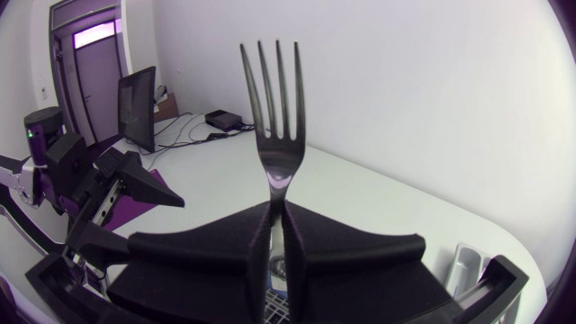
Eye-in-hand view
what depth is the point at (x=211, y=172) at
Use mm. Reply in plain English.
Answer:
Somewhere near 743 mm.
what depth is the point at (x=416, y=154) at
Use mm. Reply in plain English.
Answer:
Somewhere near 556 mm.
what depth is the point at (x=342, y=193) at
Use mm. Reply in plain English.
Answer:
Somewhere near 599 mm.
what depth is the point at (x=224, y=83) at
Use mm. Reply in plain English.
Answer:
Somewhere near 1171 mm.
